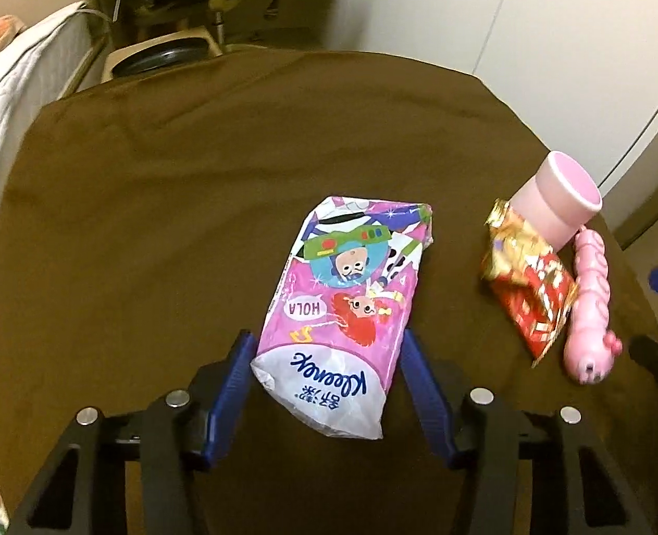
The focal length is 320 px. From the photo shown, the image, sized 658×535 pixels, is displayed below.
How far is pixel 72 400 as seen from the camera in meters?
0.10

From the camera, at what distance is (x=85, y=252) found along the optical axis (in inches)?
5.34

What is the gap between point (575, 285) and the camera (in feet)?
0.52

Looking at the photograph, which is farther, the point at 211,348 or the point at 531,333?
the point at 531,333

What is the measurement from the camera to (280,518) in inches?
3.85

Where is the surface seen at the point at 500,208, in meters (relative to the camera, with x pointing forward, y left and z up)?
(0.170, -0.103, 0.035)

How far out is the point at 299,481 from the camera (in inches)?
4.23

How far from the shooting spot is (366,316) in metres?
0.12

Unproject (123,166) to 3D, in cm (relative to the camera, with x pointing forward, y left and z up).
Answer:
(16.6, 13.1, 6.4)

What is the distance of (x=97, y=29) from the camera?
24.17 inches

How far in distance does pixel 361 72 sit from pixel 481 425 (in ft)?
0.92

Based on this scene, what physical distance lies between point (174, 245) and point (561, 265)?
8.62 inches

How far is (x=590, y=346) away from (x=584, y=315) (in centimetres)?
3.0

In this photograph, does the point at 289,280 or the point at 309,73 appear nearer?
the point at 289,280

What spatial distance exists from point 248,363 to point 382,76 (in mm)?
268

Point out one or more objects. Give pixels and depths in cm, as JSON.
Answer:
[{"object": "pink Kleenex tissue pack", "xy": [345, 291], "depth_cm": 12.7}, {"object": "brown-covered table", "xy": [147, 213], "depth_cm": 15.4}]

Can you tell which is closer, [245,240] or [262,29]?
[245,240]

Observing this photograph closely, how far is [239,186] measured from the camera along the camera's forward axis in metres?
0.17
